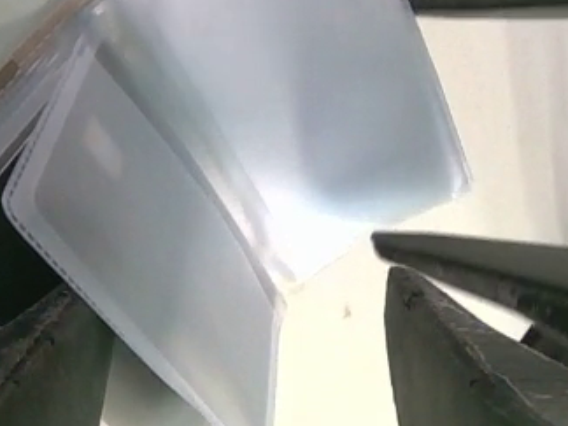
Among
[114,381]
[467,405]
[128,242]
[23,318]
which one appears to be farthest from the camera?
[114,381]

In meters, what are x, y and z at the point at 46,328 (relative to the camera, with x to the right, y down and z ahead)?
(-0.034, 0.017, 0.107)

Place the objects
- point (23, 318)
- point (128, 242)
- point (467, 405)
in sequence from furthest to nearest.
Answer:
point (128, 242) → point (23, 318) → point (467, 405)

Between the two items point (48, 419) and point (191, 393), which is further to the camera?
point (191, 393)

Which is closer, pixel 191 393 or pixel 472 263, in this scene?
pixel 191 393

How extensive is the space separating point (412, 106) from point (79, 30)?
78 millimetres

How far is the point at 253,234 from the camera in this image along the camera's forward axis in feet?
0.647

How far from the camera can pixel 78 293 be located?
4.78 inches

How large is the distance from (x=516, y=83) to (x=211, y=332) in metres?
0.269

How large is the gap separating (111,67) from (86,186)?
39 mm

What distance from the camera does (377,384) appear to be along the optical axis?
0.273 m

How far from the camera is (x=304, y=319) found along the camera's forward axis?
0.771ft

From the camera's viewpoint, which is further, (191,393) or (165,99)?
(165,99)

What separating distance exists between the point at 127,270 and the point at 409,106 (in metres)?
0.082

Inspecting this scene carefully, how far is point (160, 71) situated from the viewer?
0.169 meters

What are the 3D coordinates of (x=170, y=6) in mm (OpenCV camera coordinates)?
(-25, -45, 162)

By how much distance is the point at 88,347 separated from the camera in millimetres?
126

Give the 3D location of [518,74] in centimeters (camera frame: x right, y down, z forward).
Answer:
(11.6, -6.9, 37.8)

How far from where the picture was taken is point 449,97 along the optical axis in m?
0.313

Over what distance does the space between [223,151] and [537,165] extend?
267mm

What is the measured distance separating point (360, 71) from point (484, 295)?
58 millimetres

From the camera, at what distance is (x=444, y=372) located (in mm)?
102

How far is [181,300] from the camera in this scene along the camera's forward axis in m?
0.149
